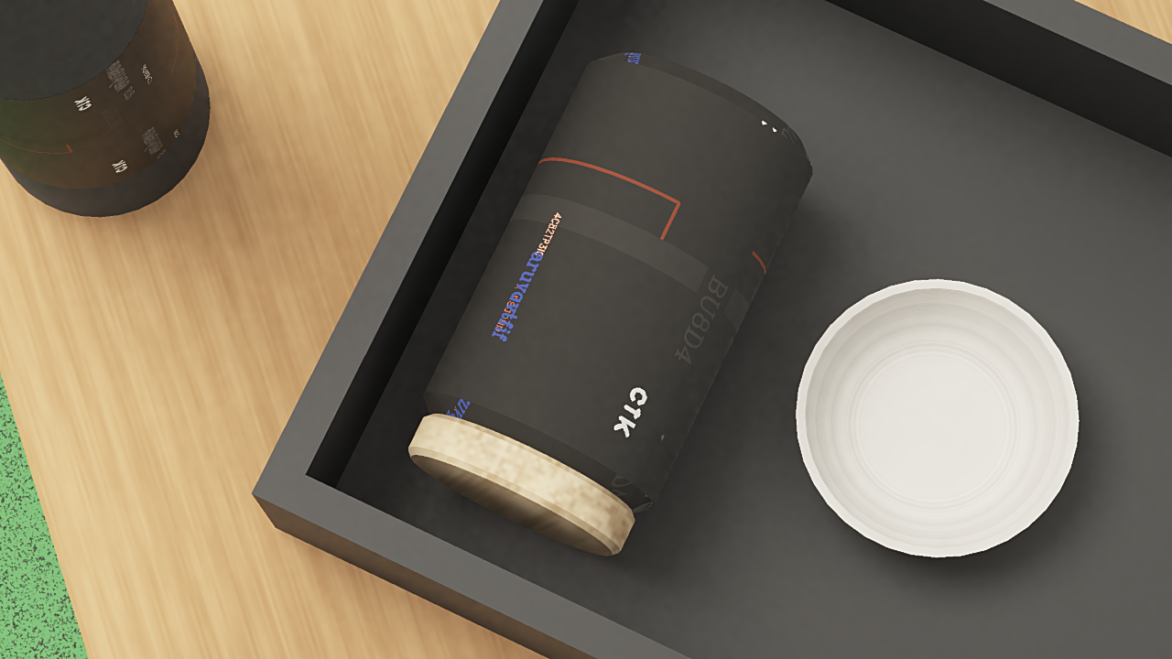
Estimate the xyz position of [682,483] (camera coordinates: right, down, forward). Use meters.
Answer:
(0.033, 0.052, 1.137)

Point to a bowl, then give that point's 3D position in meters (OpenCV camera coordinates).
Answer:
(937,417), at (0.118, 0.030, 1.137)

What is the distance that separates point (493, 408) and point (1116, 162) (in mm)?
247

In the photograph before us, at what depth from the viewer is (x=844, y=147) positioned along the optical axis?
3.806ft

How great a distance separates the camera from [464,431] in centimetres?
106.6

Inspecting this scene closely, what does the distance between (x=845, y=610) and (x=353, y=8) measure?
0.886 feet

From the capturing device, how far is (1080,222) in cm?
115.4

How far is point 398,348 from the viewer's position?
1.13 meters

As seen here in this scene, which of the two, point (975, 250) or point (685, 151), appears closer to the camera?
point (685, 151)

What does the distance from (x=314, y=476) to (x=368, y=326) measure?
0.05m

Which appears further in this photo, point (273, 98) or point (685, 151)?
point (273, 98)

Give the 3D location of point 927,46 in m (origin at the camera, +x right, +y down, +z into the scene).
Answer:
(0.118, -0.098, 1.166)

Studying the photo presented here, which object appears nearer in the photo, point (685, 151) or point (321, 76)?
point (685, 151)

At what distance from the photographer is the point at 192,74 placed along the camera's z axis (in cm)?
112.1

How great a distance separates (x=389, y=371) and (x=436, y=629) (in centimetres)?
8.8

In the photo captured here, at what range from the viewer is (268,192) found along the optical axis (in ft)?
3.81

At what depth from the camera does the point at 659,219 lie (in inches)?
42.15

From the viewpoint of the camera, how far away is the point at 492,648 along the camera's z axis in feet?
3.71
